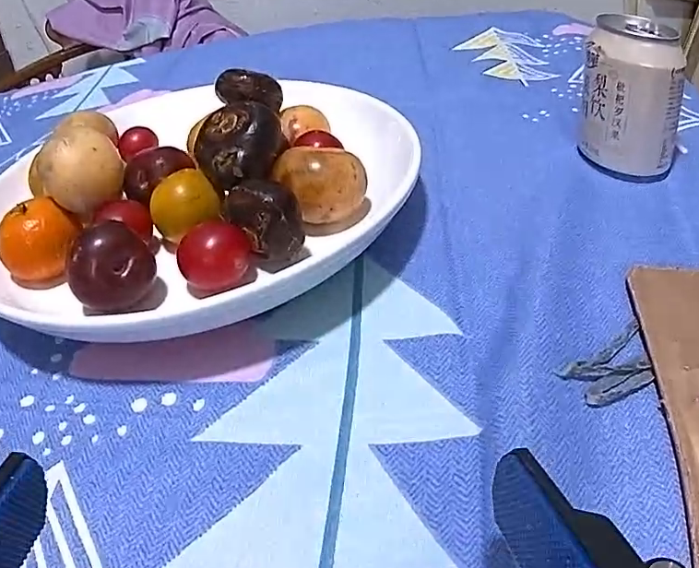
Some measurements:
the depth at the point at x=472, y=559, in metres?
0.153 m

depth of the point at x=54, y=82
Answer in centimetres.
57.0 cm

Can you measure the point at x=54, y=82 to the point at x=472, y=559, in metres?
0.647 m

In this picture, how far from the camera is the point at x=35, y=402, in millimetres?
211 mm

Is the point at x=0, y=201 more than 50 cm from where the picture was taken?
No

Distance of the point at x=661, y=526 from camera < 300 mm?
Yes

